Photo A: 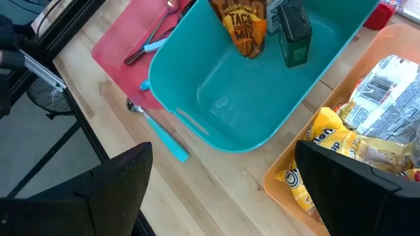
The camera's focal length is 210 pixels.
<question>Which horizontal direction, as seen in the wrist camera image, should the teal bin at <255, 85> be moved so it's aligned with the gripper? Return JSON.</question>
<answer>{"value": "left"}</answer>
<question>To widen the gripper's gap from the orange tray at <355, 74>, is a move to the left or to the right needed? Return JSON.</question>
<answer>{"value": "left"}</answer>
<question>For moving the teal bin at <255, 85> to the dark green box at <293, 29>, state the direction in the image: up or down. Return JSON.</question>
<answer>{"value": "up"}</answer>
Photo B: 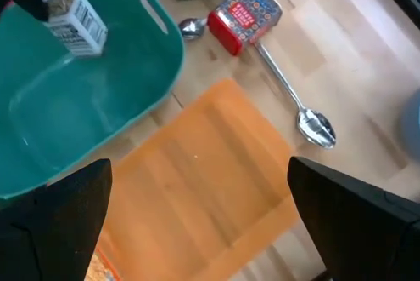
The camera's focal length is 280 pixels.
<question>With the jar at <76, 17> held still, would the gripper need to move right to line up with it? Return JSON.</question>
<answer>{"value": false}</answer>
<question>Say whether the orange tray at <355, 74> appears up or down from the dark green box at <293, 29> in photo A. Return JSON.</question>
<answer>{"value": "down"}</answer>
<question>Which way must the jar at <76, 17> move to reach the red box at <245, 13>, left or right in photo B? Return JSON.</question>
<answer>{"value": "right"}</answer>
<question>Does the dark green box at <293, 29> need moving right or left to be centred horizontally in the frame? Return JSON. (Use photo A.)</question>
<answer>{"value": "left"}</answer>
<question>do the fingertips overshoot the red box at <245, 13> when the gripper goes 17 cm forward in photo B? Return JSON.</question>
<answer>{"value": false}</answer>
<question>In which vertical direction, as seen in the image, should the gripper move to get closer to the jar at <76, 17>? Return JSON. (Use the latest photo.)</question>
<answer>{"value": "up"}</answer>
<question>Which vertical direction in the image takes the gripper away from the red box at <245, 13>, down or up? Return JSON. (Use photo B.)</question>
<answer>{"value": "down"}</answer>
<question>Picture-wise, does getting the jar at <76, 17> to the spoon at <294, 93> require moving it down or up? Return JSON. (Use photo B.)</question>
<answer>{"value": "down"}</answer>
